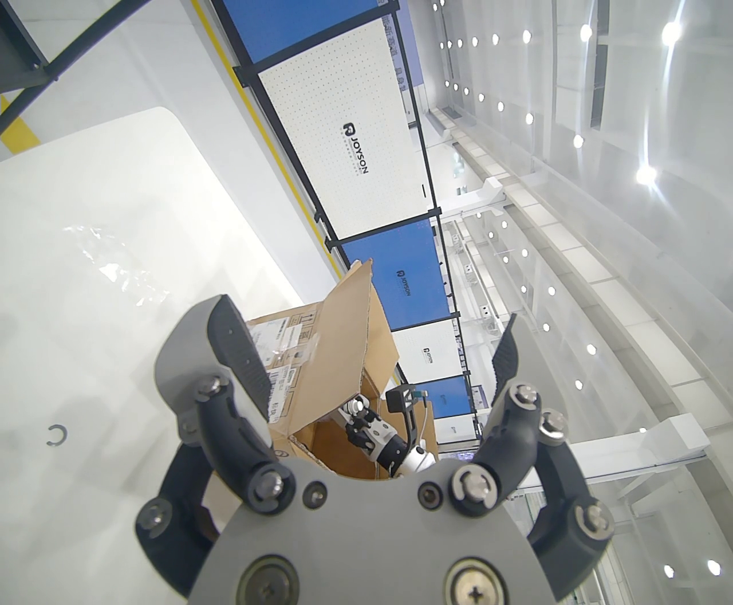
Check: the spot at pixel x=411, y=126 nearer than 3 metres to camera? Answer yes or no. Yes
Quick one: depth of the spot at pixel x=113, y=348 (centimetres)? 28.6 centimetres
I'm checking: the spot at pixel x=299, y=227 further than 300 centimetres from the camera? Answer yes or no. No
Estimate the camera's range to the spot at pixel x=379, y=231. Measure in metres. 2.702 metres
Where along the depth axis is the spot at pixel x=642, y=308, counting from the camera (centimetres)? 449.5 centimetres
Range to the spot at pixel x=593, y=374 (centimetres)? 525.4 centimetres
